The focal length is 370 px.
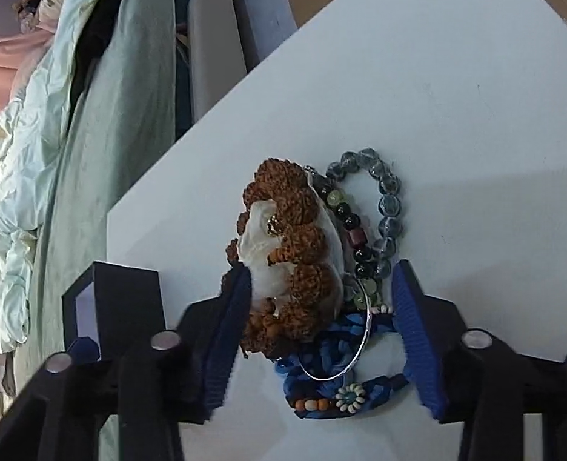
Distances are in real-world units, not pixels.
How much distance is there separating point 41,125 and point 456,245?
0.866 meters

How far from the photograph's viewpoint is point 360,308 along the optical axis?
16.1 cm

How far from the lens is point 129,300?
0.894 ft

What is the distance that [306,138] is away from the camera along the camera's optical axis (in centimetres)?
21.0

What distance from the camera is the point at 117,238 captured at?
38.2 cm

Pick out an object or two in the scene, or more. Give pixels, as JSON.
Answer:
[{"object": "grey glass bead bracelet", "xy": [387, 198]}, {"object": "thin silver hoop", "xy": [361, 344]}, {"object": "brown knobbly bead bracelet", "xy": [298, 218]}, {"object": "blue braided bracelet", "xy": [336, 387]}]

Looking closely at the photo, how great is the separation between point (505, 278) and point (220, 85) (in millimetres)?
733

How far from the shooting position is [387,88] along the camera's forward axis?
6.88 inches

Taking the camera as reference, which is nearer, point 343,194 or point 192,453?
point 343,194

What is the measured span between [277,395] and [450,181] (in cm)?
14.8

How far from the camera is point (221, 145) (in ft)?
0.885

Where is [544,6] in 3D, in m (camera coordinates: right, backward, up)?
(0.117, -0.114, 0.097)

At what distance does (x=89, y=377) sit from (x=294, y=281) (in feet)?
0.332

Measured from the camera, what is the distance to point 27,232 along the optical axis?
31.44 inches

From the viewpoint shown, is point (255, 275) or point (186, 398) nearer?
point (186, 398)

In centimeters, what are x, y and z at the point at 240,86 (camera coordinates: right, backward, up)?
(-3.4, -26.7, 10.8)

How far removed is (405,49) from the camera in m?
0.168

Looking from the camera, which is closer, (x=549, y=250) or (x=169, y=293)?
(x=549, y=250)
